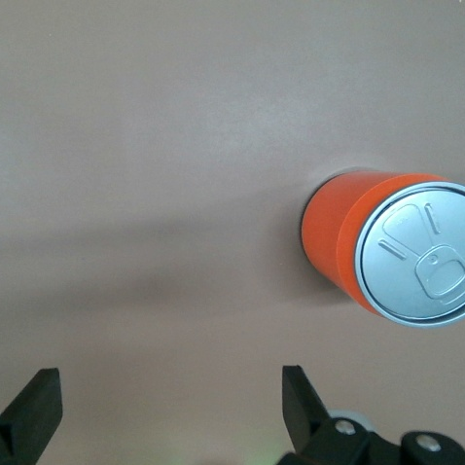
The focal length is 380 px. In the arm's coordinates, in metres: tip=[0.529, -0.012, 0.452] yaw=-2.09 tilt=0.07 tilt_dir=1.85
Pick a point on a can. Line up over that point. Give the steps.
Can: pixel (400, 252)
Where the gripper would land: (200, 225)
Error right in the picture ≈ 0.225 m
Error up in the picture ≈ -0.004 m
Picture right, in the arm's axes = (cos(yaw), sin(yaw)) = (cos(-2.09), sin(-2.09)) = (-0.496, -0.868)
Picture up, in the arm's axes = (-sin(yaw), cos(yaw)) = (0.868, -0.496)
Move = error right × picture right + error up × picture up = 0.225 × (-0.496, -0.868) + (-0.004) × (0.868, -0.496) = (-0.115, -0.193) m
Goal = tip + move = (0.529, -0.012) + (-0.115, -0.193) = (0.414, -0.205) m
Length of the move = √((-0.115)² + (-0.193)²) = 0.225 m
Already lined up (within 0.02 m)? 0.225 ≥ 0.02, so no
